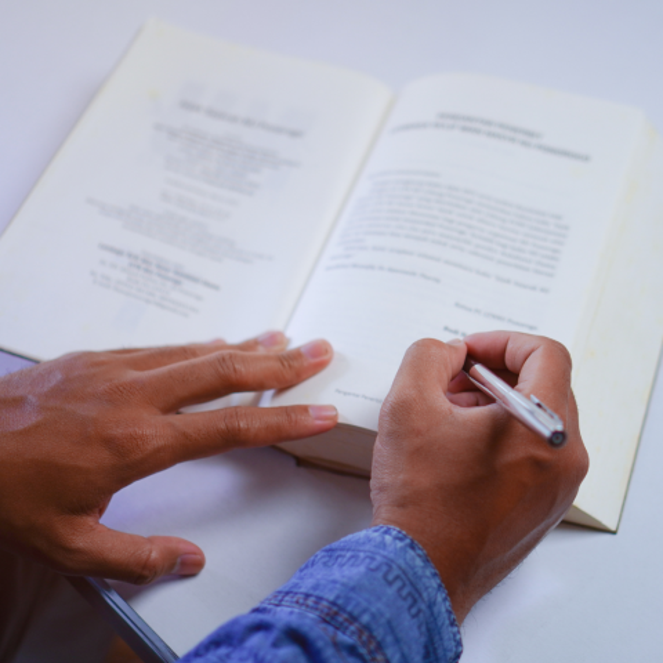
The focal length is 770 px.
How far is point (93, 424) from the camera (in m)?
0.37
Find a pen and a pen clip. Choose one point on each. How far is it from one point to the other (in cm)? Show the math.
Pen: at (518, 404), depth: about 30.5 cm
Pen clip: at (549, 421), depth: about 29.1 cm
Difference across the image: about 1.0 cm
Depth difference = 30.5 - 29.1 = 1.4 cm
Straight-line distance = sqrt(difference across the image^2 + depth difference^2) = sqrt(1.0^2 + 1.4^2) = 1.7 cm
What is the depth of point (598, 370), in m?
0.41
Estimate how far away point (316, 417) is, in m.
0.39
